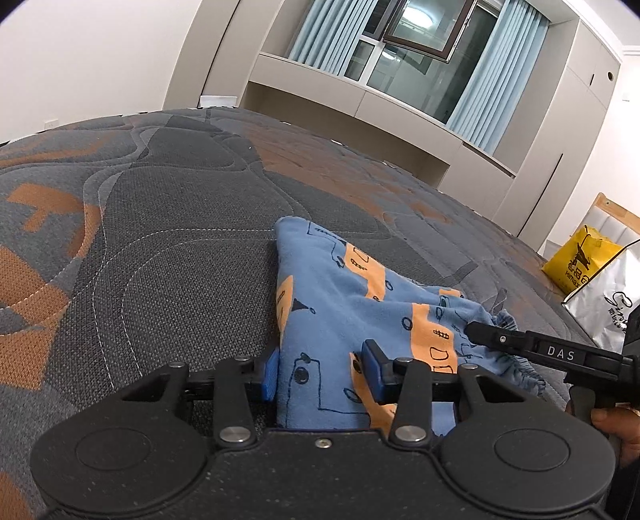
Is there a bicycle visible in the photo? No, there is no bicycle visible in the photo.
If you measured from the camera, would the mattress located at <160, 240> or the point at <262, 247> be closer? The mattress located at <160, 240>
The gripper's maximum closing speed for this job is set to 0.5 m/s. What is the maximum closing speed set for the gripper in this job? The maximum closing speed is set to 0.5 m/s.
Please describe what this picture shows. A black gripper is positioned at a folded blue cloth item with orange cartoon patterns on a grey and brown quilted surface, with a curtained window and pale cabinets in the background.
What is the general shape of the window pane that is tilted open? Rectangular, with four sides
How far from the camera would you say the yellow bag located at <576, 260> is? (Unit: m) 0.752 m
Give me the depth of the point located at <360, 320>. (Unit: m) 0.192 m
